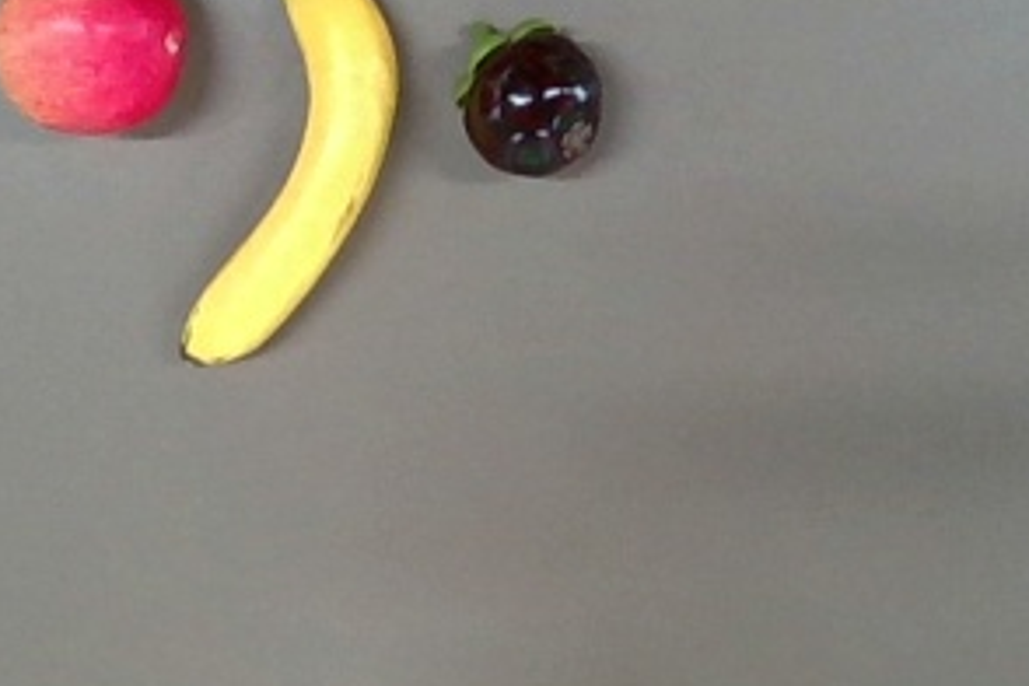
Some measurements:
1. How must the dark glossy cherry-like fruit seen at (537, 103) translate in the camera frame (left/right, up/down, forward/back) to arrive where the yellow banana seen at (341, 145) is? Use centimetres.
Left by 8.2 cm / down by 1.5 cm / forward by 2.0 cm.
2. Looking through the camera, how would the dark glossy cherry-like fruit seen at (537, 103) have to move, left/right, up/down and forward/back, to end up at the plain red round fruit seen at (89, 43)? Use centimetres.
Left by 17.9 cm / up by 2.2 cm / back by 1.4 cm.
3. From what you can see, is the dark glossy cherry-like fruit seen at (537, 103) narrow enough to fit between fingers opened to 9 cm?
Yes.
